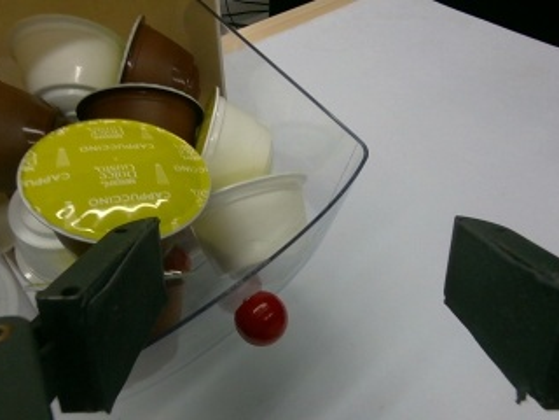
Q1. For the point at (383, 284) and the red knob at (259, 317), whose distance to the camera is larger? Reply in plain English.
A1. The farther one is the point at (383, 284).

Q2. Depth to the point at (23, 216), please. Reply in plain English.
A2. Roughly 12.8 cm from the viewpoint.

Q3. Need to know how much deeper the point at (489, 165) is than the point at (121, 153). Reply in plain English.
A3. Looks like 21.5 cm.

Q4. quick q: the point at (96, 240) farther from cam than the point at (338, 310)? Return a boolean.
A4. false

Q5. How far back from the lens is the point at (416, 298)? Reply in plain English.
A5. That's 25.3 cm.

